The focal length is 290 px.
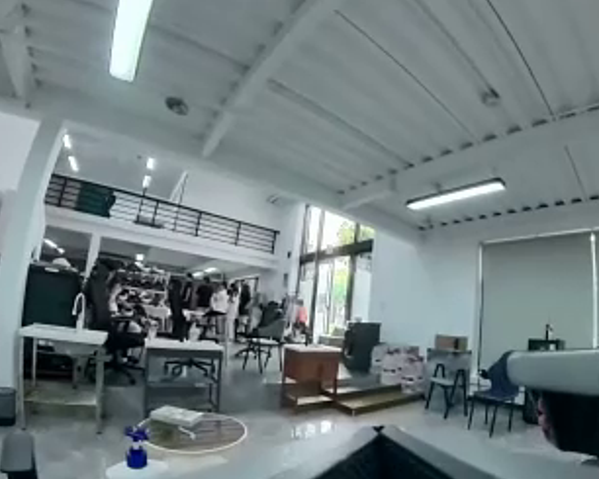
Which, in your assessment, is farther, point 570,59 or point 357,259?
point 357,259

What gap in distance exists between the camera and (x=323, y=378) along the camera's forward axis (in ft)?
10.663

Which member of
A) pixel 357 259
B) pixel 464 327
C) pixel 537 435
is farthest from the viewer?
pixel 357 259

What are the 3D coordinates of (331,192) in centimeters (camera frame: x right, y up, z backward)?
(42.4, 64.3, -402.0)

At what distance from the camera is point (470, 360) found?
342.3 cm

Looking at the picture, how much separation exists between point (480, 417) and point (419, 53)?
373.5 centimetres

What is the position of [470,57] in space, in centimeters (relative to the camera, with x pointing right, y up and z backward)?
(104.9, 125.6, -162.7)

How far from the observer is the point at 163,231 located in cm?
707.5

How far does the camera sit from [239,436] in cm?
143.7

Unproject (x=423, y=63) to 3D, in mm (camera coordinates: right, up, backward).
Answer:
(787, 1246, -1808)

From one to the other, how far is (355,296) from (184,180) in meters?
4.725

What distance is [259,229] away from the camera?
5.532 meters

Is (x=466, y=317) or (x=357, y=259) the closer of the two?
(x=466, y=317)

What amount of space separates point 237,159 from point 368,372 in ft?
12.536

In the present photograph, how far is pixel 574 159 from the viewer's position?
2178 mm

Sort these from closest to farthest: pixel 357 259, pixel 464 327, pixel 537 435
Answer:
pixel 537 435
pixel 464 327
pixel 357 259

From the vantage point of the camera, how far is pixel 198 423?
1560mm

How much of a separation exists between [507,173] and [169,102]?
330.2 cm

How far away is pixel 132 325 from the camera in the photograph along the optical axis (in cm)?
322.4

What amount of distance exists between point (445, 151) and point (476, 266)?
219.2 cm

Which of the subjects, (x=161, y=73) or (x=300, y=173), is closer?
(x=161, y=73)

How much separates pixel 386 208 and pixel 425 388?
2834 mm

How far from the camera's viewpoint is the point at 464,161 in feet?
8.486
